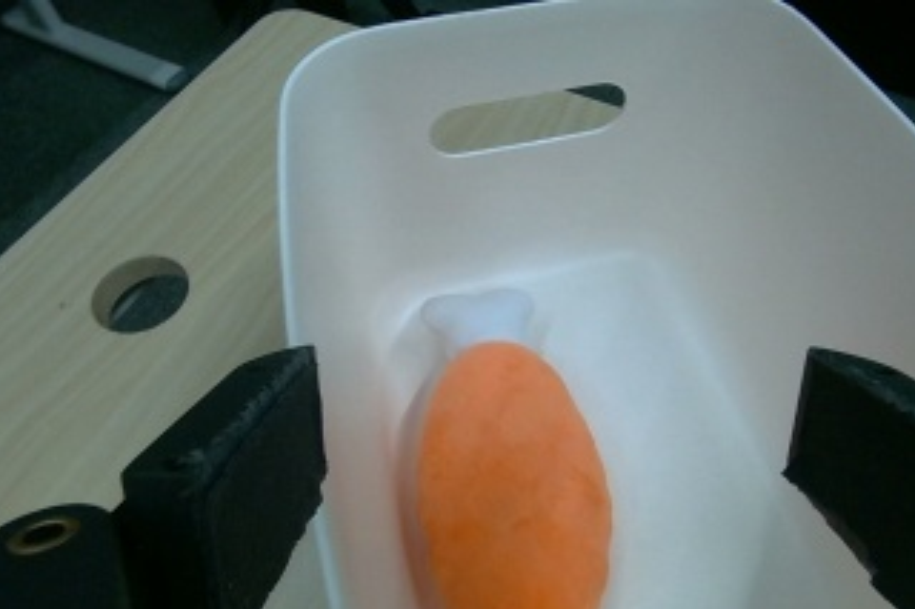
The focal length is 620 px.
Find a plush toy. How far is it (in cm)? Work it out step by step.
Pixel: (513, 484)
Edge pixels: (418, 487), (607, 487)
Span in the image = 607 - 418 = 189 px
Physical span: about 7.2 cm
Depth = focal length * physical span / span in the image = 620 * 7.2 / 189 = 23.6 cm
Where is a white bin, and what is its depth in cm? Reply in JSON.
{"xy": [750, 227], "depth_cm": 26.4}
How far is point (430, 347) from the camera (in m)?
0.300
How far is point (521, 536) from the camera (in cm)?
21.9
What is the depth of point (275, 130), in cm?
38.4
